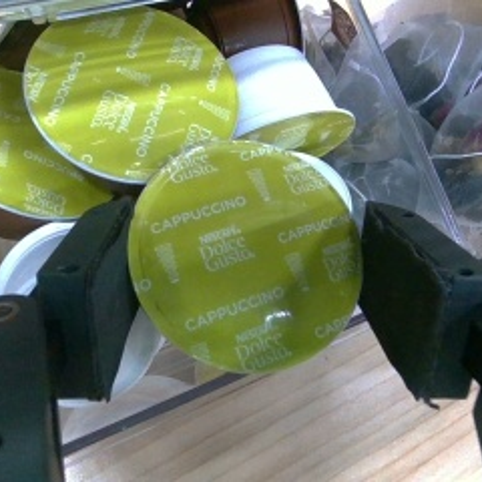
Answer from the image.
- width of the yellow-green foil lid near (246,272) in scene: 4.8 cm.
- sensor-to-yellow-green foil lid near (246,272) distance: 8.7 cm.
